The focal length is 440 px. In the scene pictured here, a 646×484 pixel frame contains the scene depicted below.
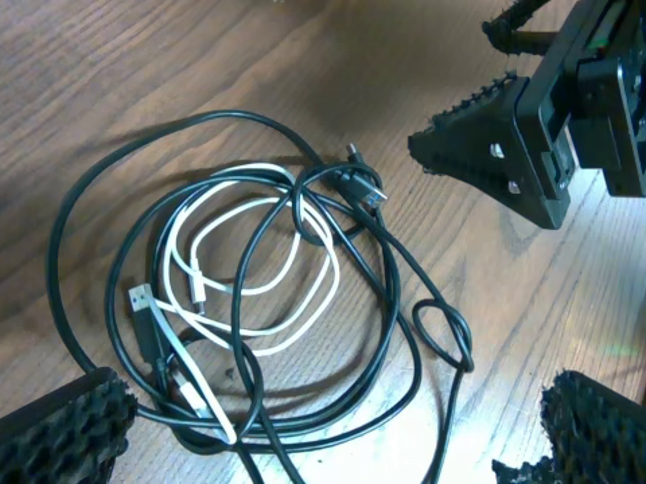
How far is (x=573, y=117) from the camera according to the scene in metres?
0.158

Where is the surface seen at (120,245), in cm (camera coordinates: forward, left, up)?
(23.8, 10.8, -0.2)

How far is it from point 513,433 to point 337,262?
170 millimetres

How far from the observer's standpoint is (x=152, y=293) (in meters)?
0.241

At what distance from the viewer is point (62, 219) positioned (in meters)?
0.234

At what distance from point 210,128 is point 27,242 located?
0.118 metres

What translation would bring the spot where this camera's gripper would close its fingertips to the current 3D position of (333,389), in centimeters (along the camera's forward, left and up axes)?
(16.6, -0.3, -5.4)

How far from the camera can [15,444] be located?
0.067m

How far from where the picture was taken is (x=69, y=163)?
24.5cm

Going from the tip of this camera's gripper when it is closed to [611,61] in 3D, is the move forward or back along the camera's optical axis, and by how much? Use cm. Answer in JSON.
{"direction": "forward", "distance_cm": 4.4}

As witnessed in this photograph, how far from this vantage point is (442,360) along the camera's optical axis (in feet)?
0.946

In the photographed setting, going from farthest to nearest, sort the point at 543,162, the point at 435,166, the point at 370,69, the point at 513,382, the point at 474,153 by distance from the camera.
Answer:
1. the point at 370,69
2. the point at 513,382
3. the point at 435,166
4. the point at 474,153
5. the point at 543,162

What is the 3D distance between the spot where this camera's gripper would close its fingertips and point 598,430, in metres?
0.051

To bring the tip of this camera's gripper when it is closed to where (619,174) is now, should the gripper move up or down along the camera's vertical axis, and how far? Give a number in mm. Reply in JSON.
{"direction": "up", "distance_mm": 60}

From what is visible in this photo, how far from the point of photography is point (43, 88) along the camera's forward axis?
0.822 ft

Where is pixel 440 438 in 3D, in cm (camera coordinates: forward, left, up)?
(27.4, -7.5, -12.6)

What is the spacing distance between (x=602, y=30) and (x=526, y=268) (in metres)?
0.211

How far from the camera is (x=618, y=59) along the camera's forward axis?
0.138 metres

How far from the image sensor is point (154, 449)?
0.224 metres

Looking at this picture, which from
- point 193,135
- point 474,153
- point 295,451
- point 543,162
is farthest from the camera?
point 193,135

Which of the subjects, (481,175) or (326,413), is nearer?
(481,175)

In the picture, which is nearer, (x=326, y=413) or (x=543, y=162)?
(x=543, y=162)

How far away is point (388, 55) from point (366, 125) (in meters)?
0.068

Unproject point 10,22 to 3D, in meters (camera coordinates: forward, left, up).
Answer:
(0.254, 0.178, 0.125)

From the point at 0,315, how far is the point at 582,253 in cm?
39.8

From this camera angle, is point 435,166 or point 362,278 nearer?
point 435,166

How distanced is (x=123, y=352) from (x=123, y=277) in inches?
1.59
